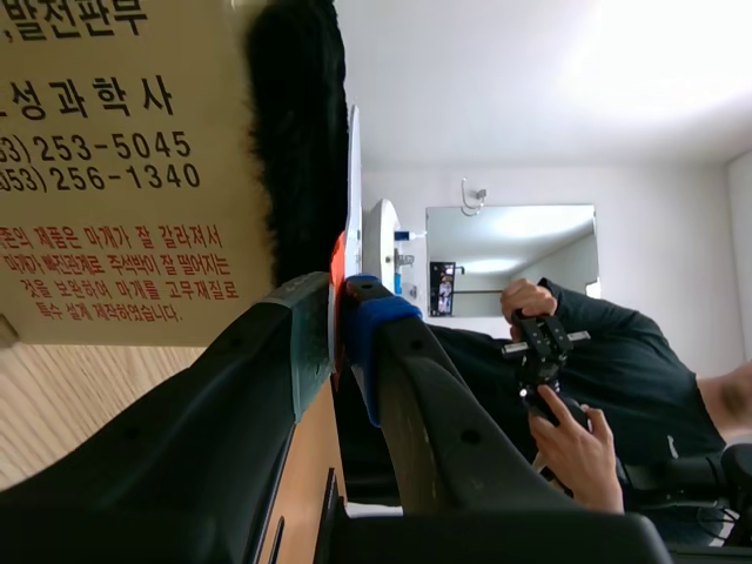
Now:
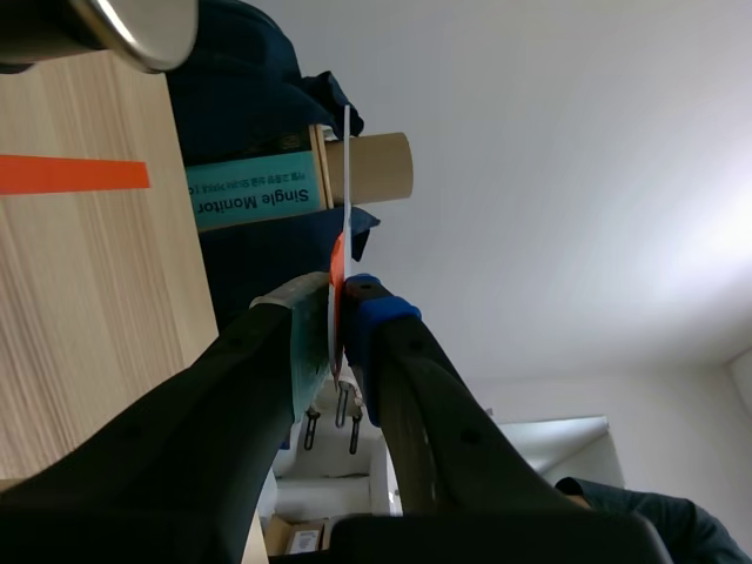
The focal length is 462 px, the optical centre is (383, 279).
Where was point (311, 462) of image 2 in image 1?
hidden
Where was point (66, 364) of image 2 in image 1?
out of view
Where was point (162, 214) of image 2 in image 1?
out of view
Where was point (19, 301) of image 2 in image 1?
out of view
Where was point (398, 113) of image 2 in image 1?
out of view
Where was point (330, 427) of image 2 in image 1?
hidden
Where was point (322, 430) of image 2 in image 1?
hidden
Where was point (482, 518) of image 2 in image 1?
on the gripper
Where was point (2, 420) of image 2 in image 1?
out of view
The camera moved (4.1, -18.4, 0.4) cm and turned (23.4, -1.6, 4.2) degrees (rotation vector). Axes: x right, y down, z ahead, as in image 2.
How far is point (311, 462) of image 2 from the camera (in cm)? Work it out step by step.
Same point in image 1: hidden, so can't triangulate
Estimated depth ≈ 240.1 cm
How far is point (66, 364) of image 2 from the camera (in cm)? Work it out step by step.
Same point in image 1: out of view, so can't triangulate
Estimated depth ≈ 25.2 cm
